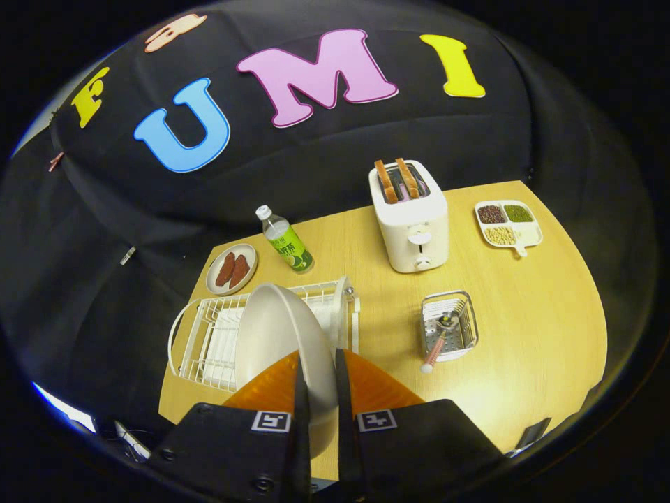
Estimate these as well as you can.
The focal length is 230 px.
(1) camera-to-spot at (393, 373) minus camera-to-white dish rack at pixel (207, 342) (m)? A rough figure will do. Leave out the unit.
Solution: -0.15
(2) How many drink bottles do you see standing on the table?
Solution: There is one drink bottle on the table.
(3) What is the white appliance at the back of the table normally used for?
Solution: It is normally used for toasting slices of bread.
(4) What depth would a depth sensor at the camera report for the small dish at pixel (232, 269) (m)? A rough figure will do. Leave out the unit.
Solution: 0.64
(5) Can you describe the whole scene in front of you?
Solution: I see a light wooden table holding kitchen items and food, with a dark cloth backdrop decorated with large colourful letters behind it. My gripper is at the bottom of the view, with a pale, curved dish right in front of it.
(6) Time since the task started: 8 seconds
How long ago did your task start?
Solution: 8 seconds ago
